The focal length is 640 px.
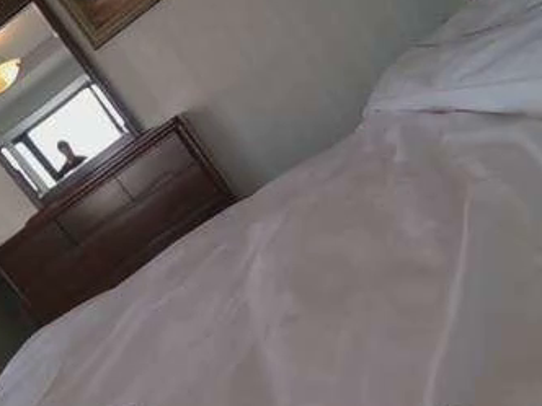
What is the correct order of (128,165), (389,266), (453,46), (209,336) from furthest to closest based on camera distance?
(128,165)
(453,46)
(209,336)
(389,266)

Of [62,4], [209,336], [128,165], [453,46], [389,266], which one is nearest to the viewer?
[389,266]

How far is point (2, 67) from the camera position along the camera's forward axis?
10.895ft

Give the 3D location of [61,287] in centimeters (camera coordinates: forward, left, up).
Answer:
(306.3, 101.8, -41.3)

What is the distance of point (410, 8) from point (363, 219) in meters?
2.926

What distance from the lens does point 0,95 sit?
3.343 meters

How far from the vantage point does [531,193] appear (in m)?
0.582

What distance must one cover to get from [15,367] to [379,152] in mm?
921

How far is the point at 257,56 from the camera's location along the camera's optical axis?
11.288 ft

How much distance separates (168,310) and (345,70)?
8.877 feet

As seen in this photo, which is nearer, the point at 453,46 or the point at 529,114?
the point at 529,114

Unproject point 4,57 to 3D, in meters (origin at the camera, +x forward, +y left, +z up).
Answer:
(3.314, 1.354, 0.732)

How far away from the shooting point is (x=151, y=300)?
1.099 meters

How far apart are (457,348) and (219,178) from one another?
265.0 centimetres

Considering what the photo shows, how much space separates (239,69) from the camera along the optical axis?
344.4cm

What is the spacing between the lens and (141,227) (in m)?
3.051

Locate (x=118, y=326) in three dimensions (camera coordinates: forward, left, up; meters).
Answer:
(1.073, 0.260, -0.212)

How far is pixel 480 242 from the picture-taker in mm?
555

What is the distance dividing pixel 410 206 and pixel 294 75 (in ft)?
9.262

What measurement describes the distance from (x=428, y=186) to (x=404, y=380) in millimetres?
345

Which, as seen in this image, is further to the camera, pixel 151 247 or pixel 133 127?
pixel 133 127

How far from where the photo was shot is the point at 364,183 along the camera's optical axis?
0.903m

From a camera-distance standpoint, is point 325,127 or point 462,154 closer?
point 462,154
